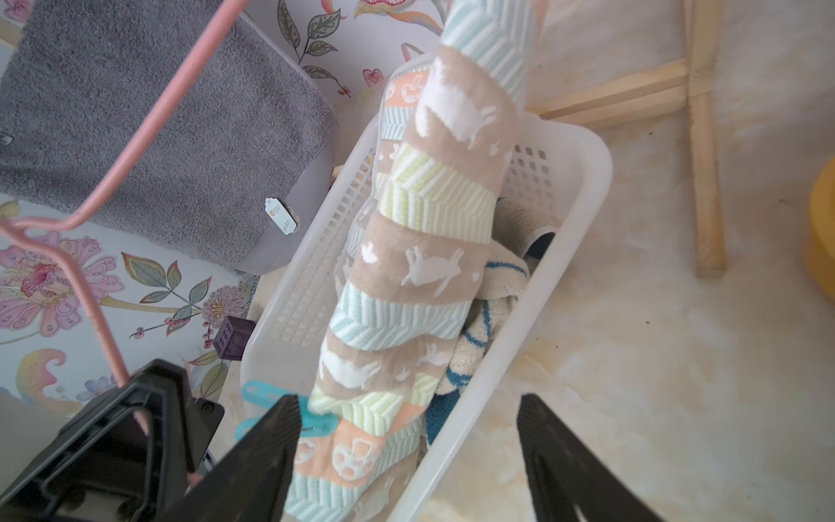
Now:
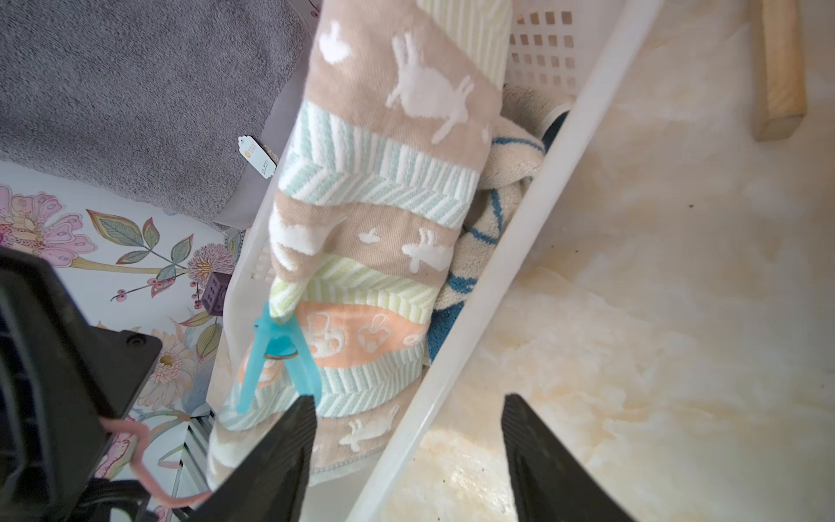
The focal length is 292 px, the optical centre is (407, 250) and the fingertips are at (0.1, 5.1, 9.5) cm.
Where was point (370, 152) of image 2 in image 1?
[390, 313]
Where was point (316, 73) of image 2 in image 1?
[356, 267]
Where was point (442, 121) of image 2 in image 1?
[441, 280]
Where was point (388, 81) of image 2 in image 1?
[402, 273]
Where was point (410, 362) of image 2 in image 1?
[409, 436]
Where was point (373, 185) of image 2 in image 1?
[397, 333]
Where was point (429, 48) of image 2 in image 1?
[430, 248]
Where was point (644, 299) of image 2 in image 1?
[611, 399]
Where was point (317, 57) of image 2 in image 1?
[359, 256]
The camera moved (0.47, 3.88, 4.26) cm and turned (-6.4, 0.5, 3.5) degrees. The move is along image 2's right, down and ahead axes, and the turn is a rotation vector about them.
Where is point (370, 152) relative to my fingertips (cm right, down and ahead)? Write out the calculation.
Match in image 1: (390, 313)
Lens distortion: small, but non-square pixels can throw off triangulation
Depth by eye ≈ 10.6 cm
Right of the camera ≈ -1.3 cm
Down from the camera ≈ -3.3 cm
Offset = (right, down, depth) − fingertips = (-1.3, -3.3, 10.6) − (0.1, 5.1, 9.5) = (-1.4, -8.4, 1.1) cm
Between the fingers? no
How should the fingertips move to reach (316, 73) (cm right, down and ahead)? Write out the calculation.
Match in image 1: (356, 267)
Lens distortion: small, but non-square pixels can throw off triangulation
Depth by eye ≈ 9.0 cm
Right of the camera ≈ -2.8 cm
Down from the camera ≈ -5.1 cm
Offset = (right, down, depth) − fingertips = (-2.8, -5.1, 9.0) − (0.1, 5.1, 9.5) = (-2.9, -10.2, -0.5) cm
Between the fingers? no
